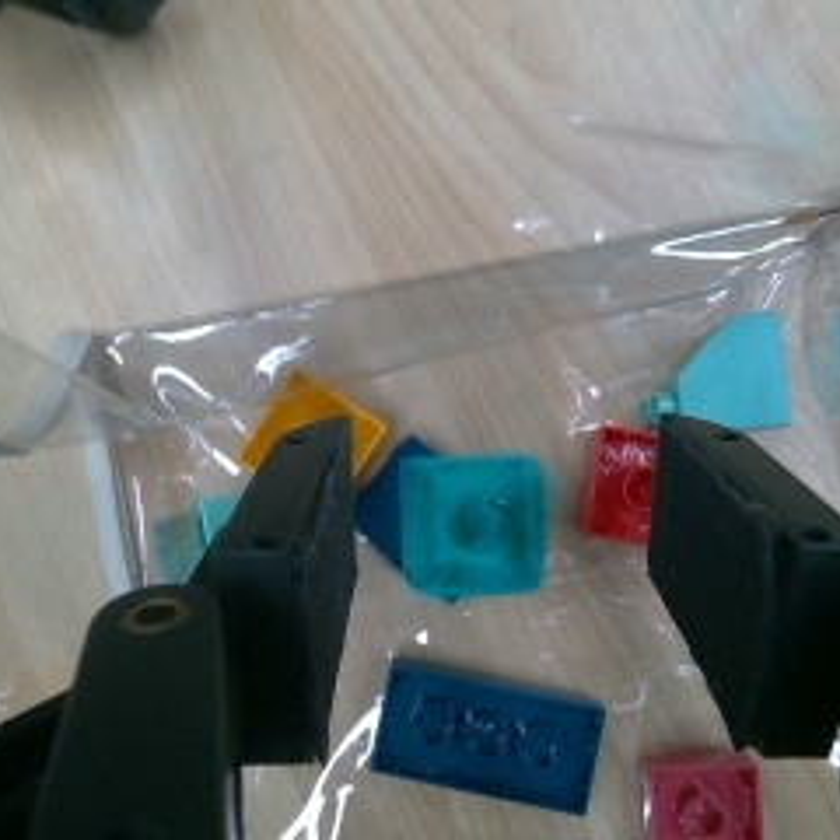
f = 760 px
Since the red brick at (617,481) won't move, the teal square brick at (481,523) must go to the right in the image to meet it.
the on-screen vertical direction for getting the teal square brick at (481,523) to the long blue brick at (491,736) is down
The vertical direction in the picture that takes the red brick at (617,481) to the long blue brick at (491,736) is down.
